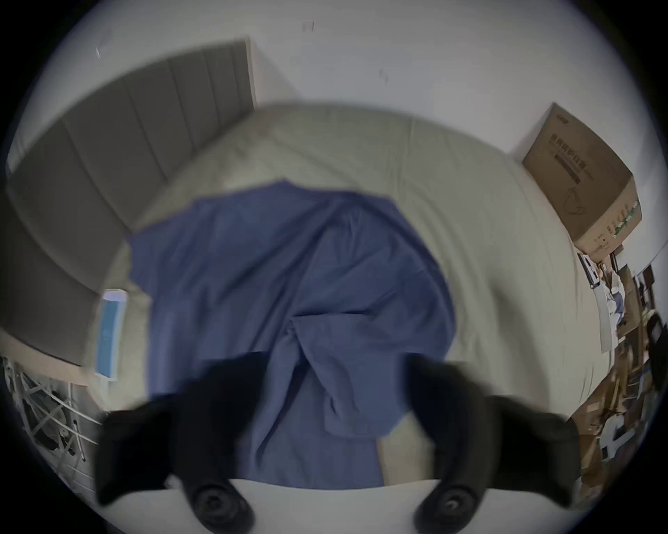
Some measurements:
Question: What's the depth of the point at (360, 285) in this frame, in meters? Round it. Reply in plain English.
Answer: In camera coordinates, the point at (360, 285) has a depth of 0.21 meters.

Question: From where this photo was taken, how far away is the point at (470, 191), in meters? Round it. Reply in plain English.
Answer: Along the camera's viewing axis, the point at (470, 191) is 0.40 meters out.

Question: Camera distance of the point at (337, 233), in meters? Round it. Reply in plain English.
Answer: The z-distance from the camera to the point at (337, 233) is 0.26 meters.

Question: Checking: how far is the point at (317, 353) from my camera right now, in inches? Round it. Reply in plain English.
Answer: From the lens, the point at (317, 353) is about 7 inches away.

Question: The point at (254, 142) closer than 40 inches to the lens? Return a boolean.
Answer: True

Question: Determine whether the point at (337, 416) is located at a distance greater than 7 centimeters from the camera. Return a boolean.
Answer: True

